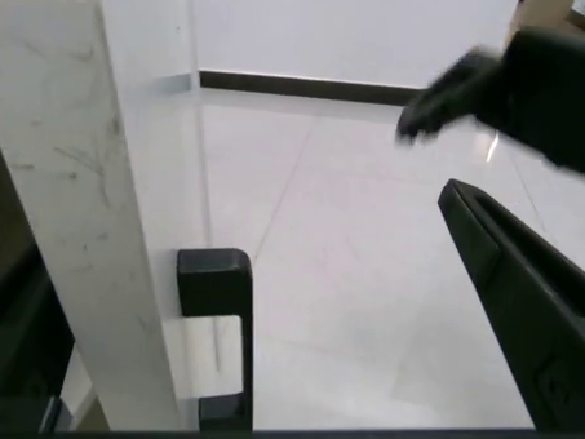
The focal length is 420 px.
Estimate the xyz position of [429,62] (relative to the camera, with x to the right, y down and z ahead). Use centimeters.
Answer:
(46.1, -53.5, 149.7)

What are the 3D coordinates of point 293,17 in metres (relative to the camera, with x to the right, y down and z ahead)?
(0.001, -0.666, 1.404)

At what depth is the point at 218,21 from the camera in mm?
1413

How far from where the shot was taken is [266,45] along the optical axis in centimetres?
145.7

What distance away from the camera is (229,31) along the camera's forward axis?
143.5 centimetres

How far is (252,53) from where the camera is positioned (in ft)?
4.788

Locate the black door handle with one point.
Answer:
(215, 333)

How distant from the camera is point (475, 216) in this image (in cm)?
11.3

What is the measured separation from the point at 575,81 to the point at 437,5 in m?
1.381

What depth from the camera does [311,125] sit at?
1347mm

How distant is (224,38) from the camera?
4.745 ft

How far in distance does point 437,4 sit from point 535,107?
1370mm

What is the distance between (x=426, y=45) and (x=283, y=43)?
18.81 inches

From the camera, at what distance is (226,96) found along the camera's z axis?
4.677 feet
